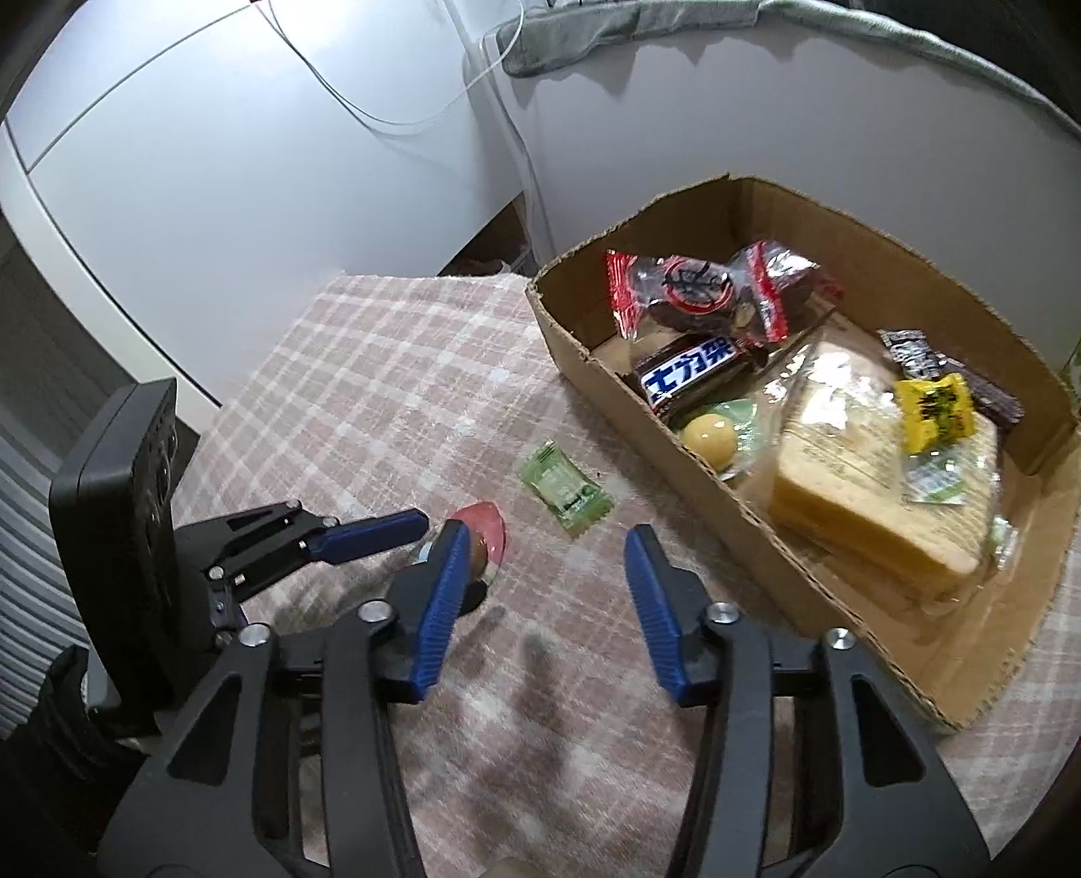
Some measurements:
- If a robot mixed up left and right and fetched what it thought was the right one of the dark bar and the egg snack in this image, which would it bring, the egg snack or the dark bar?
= the egg snack
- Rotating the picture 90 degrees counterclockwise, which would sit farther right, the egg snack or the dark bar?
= the egg snack
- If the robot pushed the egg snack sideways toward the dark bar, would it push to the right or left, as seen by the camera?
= right
